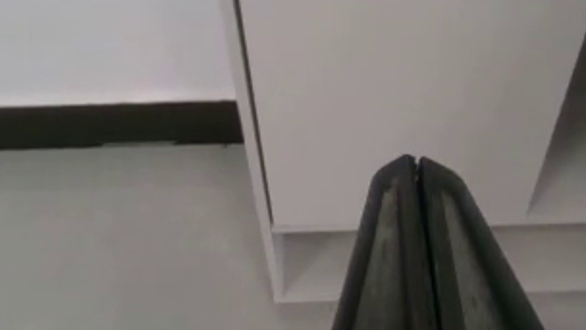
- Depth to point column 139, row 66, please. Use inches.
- ~28.6 inches.
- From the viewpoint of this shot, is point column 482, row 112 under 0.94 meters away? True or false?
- True.
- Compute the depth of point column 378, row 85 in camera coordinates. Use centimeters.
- ~44.6 centimeters.
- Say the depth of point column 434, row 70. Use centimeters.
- ~43.7 centimeters.
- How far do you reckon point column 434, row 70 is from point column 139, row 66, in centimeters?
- ~39.5 centimeters.
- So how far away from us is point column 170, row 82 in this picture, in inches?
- ~29.1 inches.
